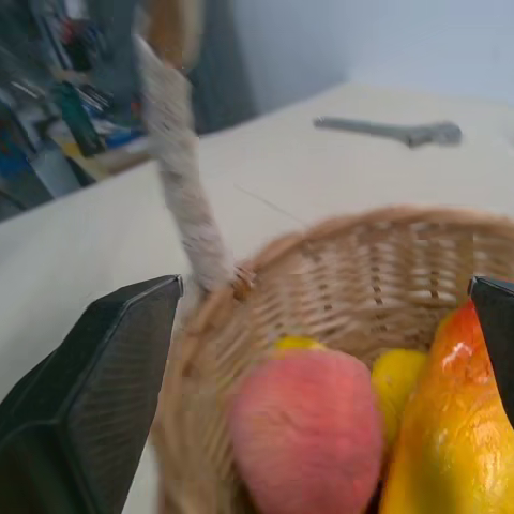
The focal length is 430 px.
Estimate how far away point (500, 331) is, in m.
0.089
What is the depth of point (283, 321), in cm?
23.2
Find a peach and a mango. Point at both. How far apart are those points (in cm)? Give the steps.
Peach: at (305, 435), depth ≈ 15.1 cm
Mango: at (456, 427), depth ≈ 15.3 cm
Difference across the image ≈ 5.5 cm
Depth difference = 15.3 − 15.1 = 0.2 cm
Total distance = √(difference across the image² + depth difference²) = √(5.5² + 0.2²) = 5.5 cm
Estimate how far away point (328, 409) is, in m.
0.155
